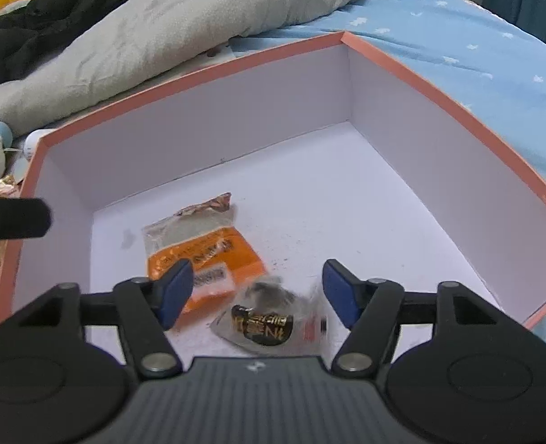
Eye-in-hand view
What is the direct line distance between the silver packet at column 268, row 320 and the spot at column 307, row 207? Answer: 14.0 cm
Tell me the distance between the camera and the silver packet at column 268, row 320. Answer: 21.1 cm
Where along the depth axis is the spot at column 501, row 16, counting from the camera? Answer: 153.7 cm
